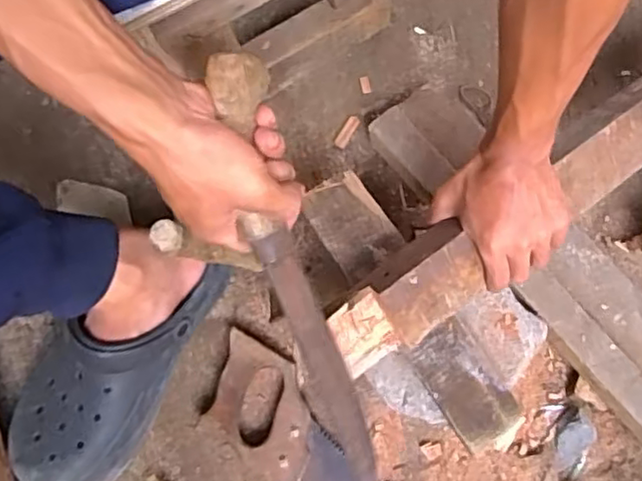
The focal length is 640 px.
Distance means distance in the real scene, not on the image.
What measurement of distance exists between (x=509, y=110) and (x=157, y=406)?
1.466 ft

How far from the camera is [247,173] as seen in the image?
387mm

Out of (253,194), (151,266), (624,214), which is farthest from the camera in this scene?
(624,214)

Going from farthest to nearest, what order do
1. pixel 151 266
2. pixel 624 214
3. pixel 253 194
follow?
1. pixel 624 214
2. pixel 151 266
3. pixel 253 194

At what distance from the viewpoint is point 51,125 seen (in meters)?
0.790

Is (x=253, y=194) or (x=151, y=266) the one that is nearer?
(x=253, y=194)

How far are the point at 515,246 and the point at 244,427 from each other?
0.340 metres

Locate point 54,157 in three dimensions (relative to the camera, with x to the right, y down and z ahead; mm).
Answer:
(-288, -99, 784)

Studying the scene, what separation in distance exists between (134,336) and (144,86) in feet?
1.017

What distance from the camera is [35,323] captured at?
75.1cm

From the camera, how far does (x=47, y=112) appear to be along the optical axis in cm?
79.5

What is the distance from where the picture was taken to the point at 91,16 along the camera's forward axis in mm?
363

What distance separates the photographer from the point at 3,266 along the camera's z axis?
0.508 meters

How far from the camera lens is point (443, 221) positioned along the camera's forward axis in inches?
21.16

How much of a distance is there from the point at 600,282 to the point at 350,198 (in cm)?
26.8

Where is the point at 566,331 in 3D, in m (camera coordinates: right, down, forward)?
(0.242, 0.089, 0.605)

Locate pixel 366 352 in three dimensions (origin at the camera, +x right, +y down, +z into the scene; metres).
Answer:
(0.042, 0.091, 0.544)

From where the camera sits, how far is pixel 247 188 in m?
0.388

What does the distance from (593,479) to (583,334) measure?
0.528 ft

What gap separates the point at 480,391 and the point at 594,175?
0.725ft

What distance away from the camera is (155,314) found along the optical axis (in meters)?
0.629

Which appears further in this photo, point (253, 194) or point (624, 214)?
point (624, 214)
